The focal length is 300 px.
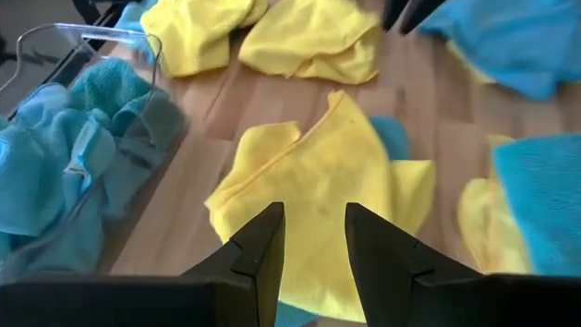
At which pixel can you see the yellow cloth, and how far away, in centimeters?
(312, 173), 25.7 centimeters

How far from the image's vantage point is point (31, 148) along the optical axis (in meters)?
0.222

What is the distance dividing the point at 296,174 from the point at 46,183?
19.6cm

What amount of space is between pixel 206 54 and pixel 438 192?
0.325 metres

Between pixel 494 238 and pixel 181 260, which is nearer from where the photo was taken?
pixel 494 238

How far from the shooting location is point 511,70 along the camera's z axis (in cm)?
33.5

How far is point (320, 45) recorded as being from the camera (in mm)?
390

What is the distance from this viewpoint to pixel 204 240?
28.4cm

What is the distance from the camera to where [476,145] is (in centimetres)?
31.4

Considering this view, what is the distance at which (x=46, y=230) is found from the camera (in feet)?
0.772

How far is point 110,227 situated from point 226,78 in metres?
0.230

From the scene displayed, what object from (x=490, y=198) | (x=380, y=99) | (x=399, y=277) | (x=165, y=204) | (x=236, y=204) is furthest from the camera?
(x=380, y=99)

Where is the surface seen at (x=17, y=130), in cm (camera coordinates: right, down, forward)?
(-20.0, -2.4, 21.7)

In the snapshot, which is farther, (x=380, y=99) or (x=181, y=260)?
(x=380, y=99)

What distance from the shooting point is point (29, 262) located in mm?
232

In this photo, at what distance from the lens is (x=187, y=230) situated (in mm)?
291

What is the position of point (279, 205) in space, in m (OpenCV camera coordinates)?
(-0.004, 0.015, 0.104)

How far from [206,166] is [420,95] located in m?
0.265
